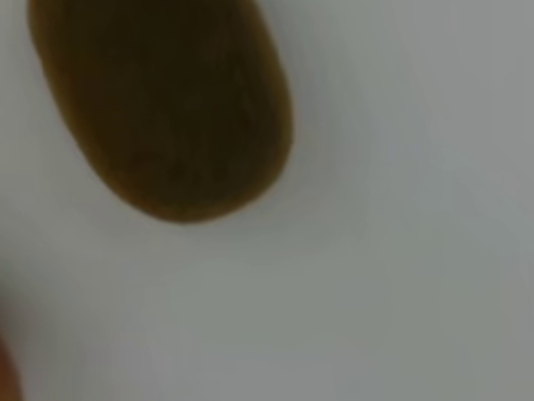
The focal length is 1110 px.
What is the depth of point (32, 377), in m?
0.298
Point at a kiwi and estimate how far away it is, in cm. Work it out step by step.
Pixel: (159, 56)
Edges: (57, 107), (265, 18)
Apparent size = sqrt((265 - 57)**2 + (107 - 18)**2) = 226 px
True size ~ 5.6 cm
Depth = focal length * true size / apparent size = 1110 * 5.6 / 226 = 27.5 cm
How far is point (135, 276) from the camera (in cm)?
30.3
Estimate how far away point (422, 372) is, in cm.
33.0
